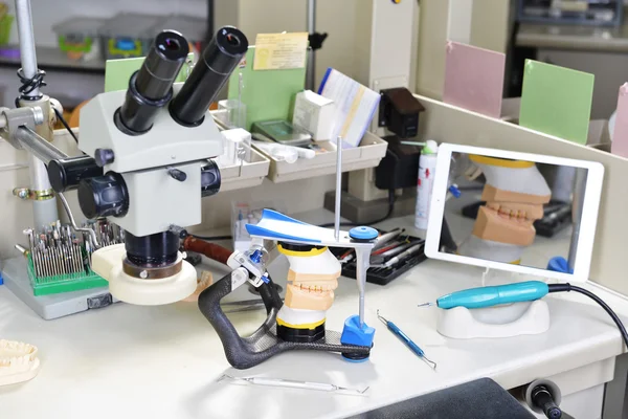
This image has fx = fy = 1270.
Question: How far is the white handpiece holder near (494, 321) away from the metal vertical rod near (338, 189)?
Answer: 26 cm

Question: how far the white tablet computer near (515, 211) from the white tray near (329, 161)
Answer: 24 cm

Question: Sanity check: how long is the white tablet computer really?
Answer: 20 cm

Question: Length of the teal dental handpiece near (493, 295)?
Answer: 15 cm

Question: Tell me the actual length of the white handpiece holder.
Answer: 13 cm

